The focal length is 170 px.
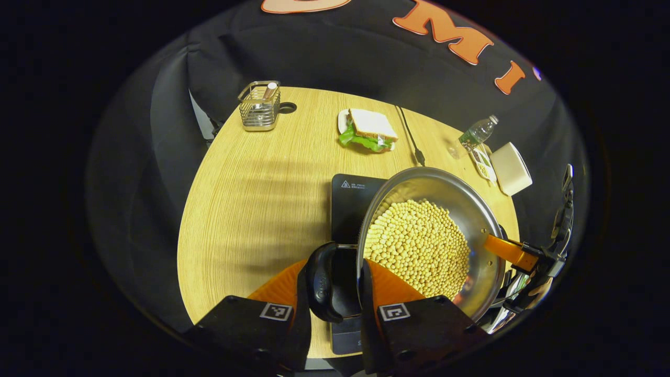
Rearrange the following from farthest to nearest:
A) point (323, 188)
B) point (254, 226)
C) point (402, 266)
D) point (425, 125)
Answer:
point (425, 125) → point (323, 188) → point (254, 226) → point (402, 266)

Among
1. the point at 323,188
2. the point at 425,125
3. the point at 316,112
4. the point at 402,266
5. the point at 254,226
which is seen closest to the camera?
the point at 402,266

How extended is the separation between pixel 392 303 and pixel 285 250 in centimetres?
18.7

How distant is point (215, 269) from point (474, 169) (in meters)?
0.719

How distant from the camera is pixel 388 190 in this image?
0.170 meters

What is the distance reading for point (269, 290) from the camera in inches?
3.24

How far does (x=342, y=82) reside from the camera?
0.411 meters

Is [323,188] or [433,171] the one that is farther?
[323,188]

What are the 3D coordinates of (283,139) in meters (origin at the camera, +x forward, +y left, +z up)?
(0.315, 0.108, 0.120)

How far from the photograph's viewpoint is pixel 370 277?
106 mm

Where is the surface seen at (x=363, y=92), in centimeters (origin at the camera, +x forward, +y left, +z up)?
(44.3, -8.4, 35.4)

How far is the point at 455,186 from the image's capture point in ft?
0.713

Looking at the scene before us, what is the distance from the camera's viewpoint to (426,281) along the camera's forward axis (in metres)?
0.170

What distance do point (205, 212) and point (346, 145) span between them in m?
0.305

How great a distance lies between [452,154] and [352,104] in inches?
13.45

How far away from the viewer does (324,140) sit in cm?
33.0

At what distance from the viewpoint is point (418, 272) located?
0.582 feet

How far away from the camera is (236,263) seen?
19.5cm

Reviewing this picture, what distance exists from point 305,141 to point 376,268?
0.288 m

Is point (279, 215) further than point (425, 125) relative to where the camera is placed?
No

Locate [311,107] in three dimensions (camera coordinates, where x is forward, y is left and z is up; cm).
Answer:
(37.9, 6.4, 24.3)

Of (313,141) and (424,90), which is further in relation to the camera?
(424,90)

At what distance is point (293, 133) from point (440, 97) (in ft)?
1.687
